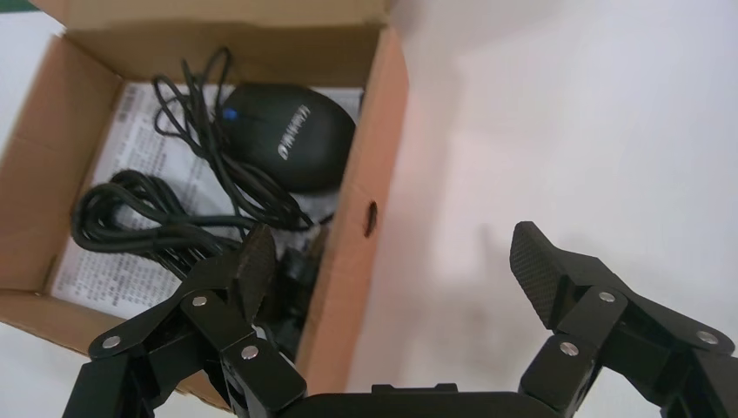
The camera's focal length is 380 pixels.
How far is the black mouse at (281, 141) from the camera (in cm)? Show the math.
True span ≈ 5.4 cm
Opposite edges: (271, 176), (297, 86)
Span in pixels = √((297 - 271)² + (176 - 86)²) = 94 px
Distance from the camera = focal length · true span / span in pixels = 380 · 5.4 / 94 = 21.8 cm
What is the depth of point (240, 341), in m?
0.084
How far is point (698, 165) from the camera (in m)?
0.179
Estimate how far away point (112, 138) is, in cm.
28.3
